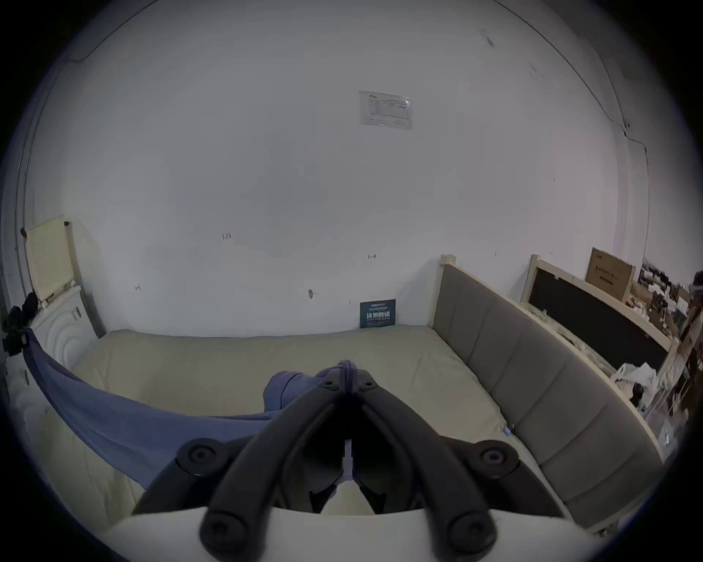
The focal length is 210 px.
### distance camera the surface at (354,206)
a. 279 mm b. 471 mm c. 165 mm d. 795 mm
d.

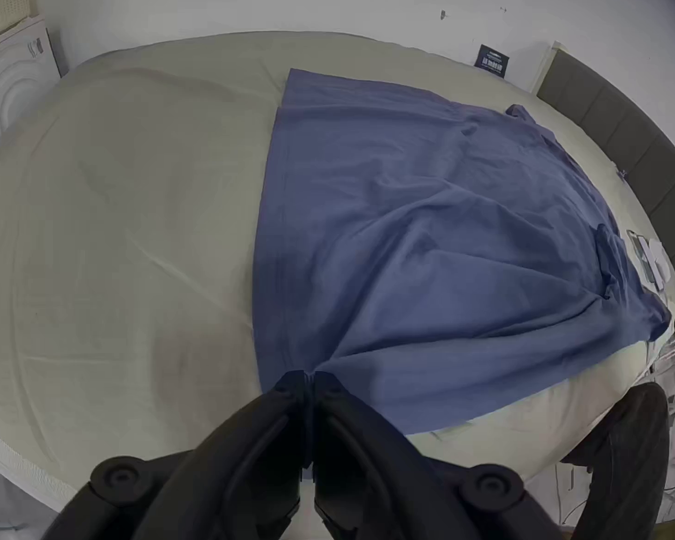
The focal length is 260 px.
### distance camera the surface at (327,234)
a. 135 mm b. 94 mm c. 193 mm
c.

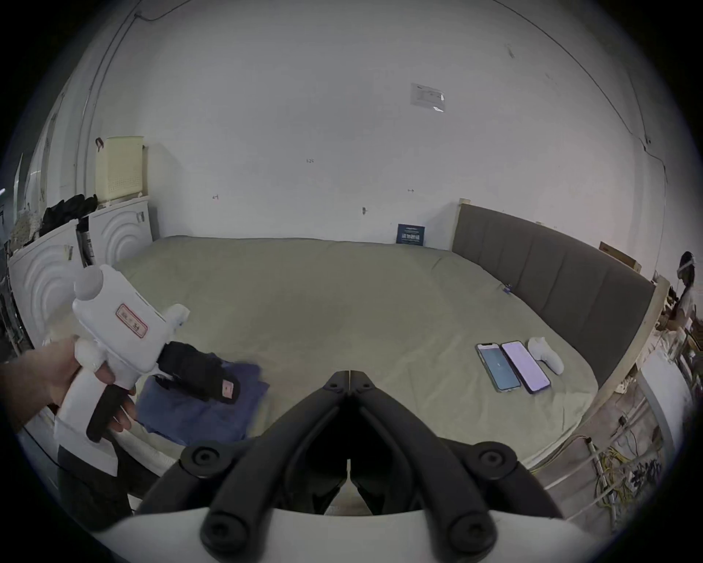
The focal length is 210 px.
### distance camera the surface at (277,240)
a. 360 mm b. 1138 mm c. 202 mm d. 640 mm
b.

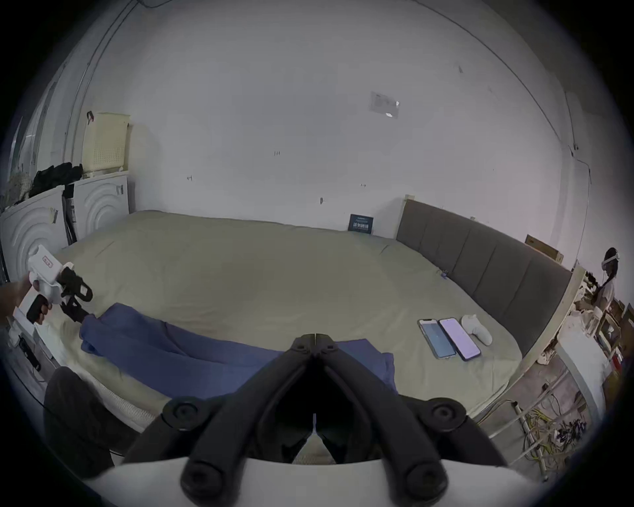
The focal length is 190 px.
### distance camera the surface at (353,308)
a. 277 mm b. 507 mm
b.

